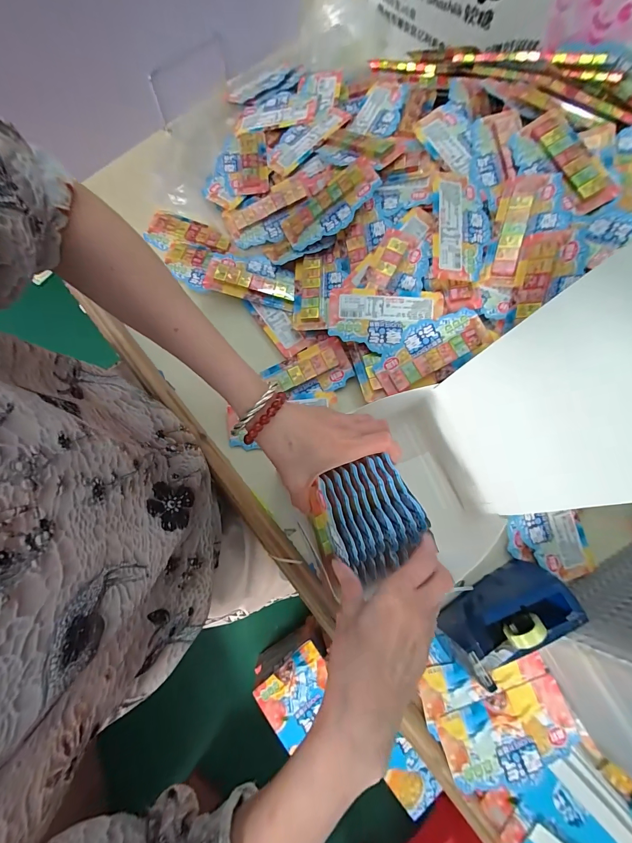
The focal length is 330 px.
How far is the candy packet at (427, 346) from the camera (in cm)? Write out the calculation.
Opposite edges: (375, 376), (482, 321)
Real size ≈ 15.5 cm
Size in pixels = √((482 − 375)² + (376 − 321)²) = 120 px
Distance = focal length × real size / size in pixels = 330 × 15.5 / 120 = 42.6 cm
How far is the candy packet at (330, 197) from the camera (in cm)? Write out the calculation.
Opposite edges: (287, 241), (377, 173)
Real size ≈ 16.1 cm
Size in pixels = √((377 − 287)² + (241 − 173)²) = 113 px
Distance = focal length × real size / size in pixels = 330 × 16.1 / 113 = 47.0 cm
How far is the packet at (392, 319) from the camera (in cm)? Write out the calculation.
Opposite edges: (329, 313), (442, 314)
Real size ≈ 14.7 cm
Size in pixels = √((442 − 329)² + (314 − 313)²) = 113 px
Distance = focal length × real size / size in pixels = 330 × 14.7 / 113 = 42.9 cm
